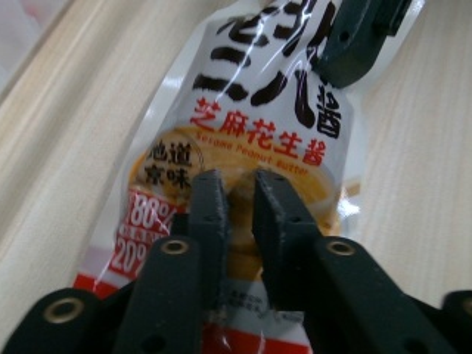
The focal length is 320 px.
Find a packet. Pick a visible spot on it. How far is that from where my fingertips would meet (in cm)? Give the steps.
Where the fingertips would meet: pixel (236, 198), depth ≈ 11.4 cm
Packet: pixel (251, 114), depth ≈ 11.0 cm
Ahead = object depth − fingertip depth = 11.0 − 11.4 = -0.4 cm
Right of the fingertips ≈ 0.5 cm
Down from the fingertips ≈ -2.9 cm
Total distance = √(ahead² + right² + down²) = √((-0.4)² + 0.5² + (-2.9)²) = 3.0 cm
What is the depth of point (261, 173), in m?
0.095
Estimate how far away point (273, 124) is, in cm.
10.1
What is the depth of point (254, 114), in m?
0.110
